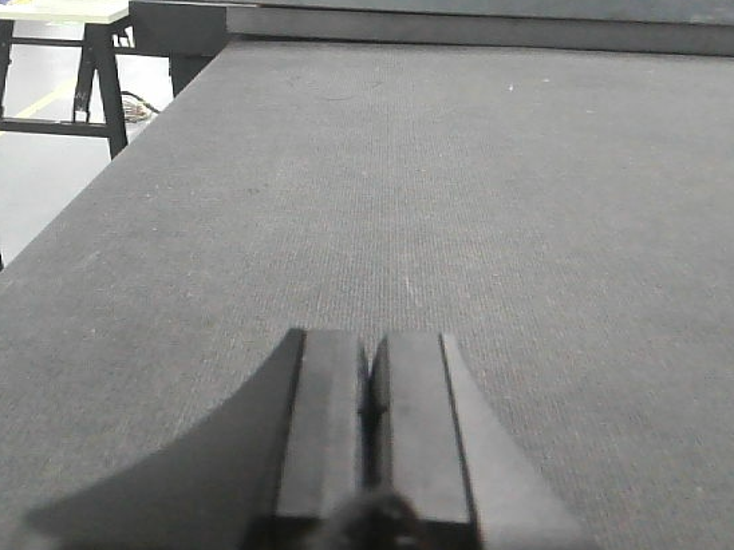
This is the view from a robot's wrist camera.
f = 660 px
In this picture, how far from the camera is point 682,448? 278mm
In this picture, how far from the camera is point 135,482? 72mm
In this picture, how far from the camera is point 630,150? 591mm
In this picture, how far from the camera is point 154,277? 380mm
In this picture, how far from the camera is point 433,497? 78mm
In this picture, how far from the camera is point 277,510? 73mm
